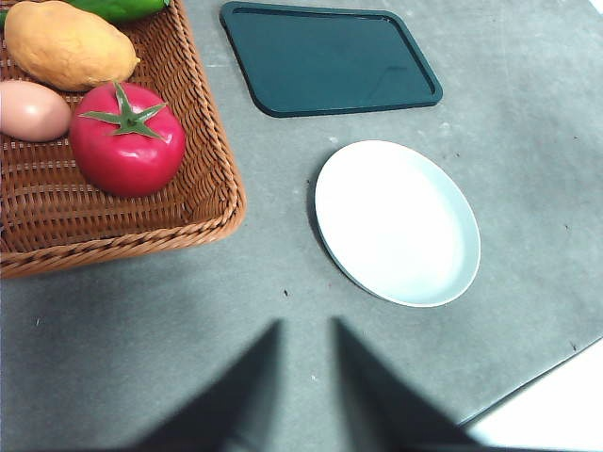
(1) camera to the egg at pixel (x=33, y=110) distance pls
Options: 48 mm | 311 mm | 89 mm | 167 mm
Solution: 311 mm
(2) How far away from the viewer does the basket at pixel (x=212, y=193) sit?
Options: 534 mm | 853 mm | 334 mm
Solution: 334 mm
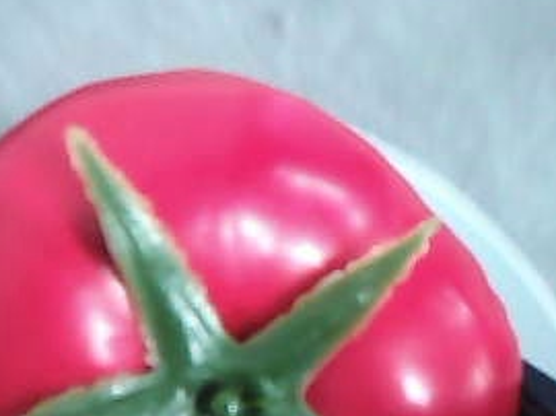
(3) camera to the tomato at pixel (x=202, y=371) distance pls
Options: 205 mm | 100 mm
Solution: 100 mm
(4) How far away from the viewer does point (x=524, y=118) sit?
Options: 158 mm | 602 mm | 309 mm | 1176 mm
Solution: 309 mm
